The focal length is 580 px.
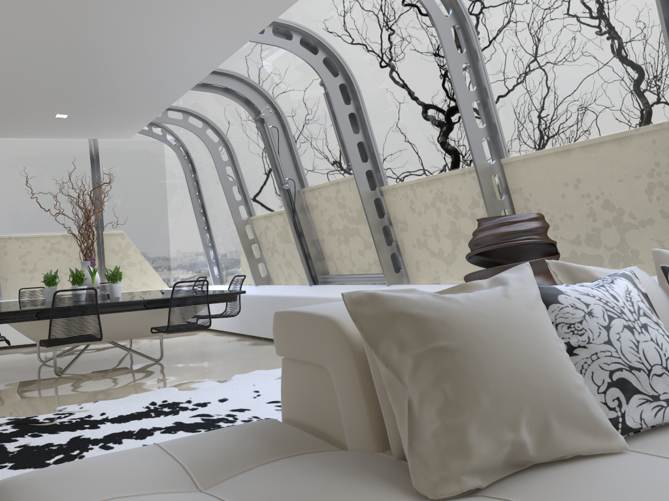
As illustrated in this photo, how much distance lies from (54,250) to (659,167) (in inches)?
336

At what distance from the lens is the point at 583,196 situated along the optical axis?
414 centimetres

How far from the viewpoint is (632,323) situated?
5.46ft

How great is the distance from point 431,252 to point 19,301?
5256 millimetres

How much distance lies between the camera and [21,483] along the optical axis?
1.49m

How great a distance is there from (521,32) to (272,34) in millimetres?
2266

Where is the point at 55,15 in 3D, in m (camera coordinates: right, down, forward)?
(-2.00, -1.69, 4.17)

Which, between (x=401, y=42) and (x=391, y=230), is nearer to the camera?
(x=401, y=42)

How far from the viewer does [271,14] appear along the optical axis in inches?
172

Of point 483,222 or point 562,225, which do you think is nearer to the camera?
point 483,222

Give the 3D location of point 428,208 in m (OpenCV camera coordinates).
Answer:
(0.88, -0.40, 5.43)

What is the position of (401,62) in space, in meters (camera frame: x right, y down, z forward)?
(0.60, -1.68, 5.17)

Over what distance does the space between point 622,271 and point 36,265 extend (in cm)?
908

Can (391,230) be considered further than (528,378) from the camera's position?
Yes

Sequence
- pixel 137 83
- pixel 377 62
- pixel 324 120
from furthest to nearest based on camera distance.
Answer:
pixel 324 120 → pixel 137 83 → pixel 377 62

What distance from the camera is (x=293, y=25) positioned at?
538 cm

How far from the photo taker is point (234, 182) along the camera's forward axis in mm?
8373

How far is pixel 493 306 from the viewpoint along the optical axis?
1.49m

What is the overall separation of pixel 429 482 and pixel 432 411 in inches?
6.2

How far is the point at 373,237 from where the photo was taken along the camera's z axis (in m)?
5.84

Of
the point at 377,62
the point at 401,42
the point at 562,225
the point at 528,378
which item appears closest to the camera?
the point at 528,378

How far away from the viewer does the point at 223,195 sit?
29.8 ft

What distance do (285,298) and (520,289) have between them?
5750 mm
